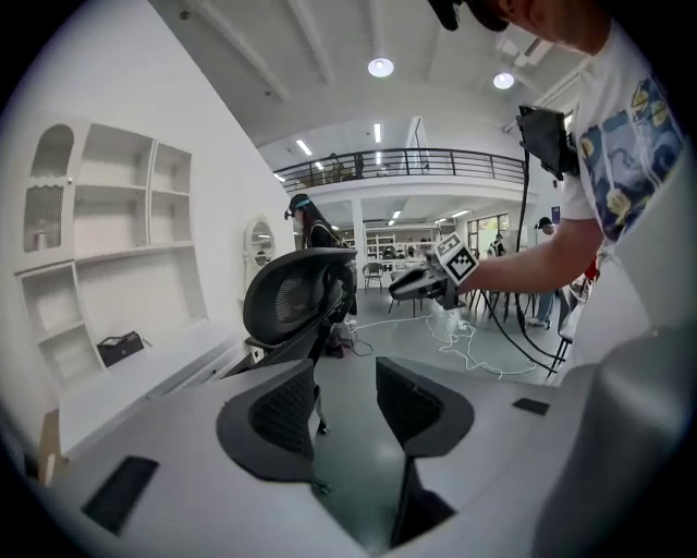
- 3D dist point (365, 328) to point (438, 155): 15.3 ft
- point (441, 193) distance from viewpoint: 11.5 ft
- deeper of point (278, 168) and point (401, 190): point (278, 168)
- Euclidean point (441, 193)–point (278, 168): 16.7 ft
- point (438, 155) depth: 11.2 ft
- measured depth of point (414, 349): 5.1 ft
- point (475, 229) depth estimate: 16.9 ft
